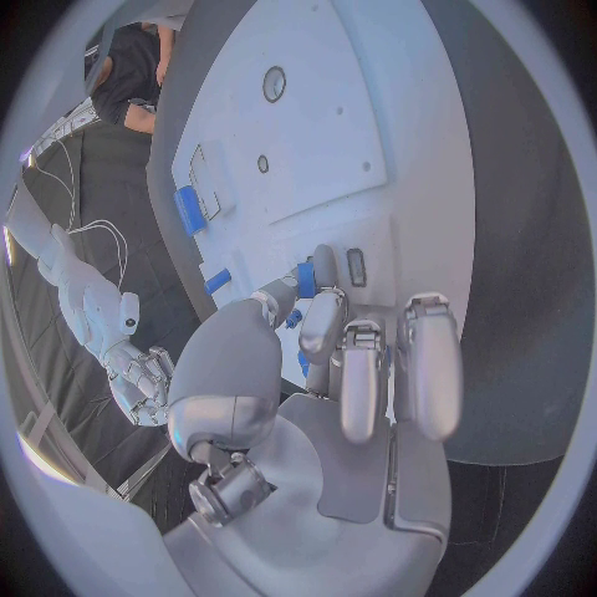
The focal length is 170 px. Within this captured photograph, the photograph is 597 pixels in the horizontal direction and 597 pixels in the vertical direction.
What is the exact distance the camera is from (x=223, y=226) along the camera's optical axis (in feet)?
0.68

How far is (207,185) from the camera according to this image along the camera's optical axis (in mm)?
161

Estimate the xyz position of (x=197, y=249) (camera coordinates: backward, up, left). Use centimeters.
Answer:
(-32.3, 9.0, 22.7)

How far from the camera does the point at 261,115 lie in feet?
0.33

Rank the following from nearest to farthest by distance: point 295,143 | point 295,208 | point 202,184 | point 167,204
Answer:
point 295,143 → point 295,208 → point 202,184 → point 167,204

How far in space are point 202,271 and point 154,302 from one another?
81.3 centimetres

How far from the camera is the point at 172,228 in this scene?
15.09 inches

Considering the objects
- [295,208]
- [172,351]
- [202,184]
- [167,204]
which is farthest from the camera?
[172,351]

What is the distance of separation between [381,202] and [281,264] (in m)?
0.10

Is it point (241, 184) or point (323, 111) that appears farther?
point (241, 184)

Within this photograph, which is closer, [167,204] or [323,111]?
[323,111]

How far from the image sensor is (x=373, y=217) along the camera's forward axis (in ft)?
0.31

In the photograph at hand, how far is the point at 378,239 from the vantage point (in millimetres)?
97

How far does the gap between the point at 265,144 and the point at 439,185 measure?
123mm

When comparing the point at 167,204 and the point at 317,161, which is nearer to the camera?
the point at 317,161

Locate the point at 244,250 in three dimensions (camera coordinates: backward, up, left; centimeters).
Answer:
(-19.8, 5.0, 7.0)

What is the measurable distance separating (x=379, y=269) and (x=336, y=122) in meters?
0.08

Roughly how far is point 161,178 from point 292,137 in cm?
44.1

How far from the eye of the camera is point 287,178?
0.11 m

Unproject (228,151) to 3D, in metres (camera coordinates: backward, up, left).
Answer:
(-0.139, 0.123, 0.075)

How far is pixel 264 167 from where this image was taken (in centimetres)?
12.1

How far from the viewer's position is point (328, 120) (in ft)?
0.26

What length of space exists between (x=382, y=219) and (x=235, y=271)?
0.18m
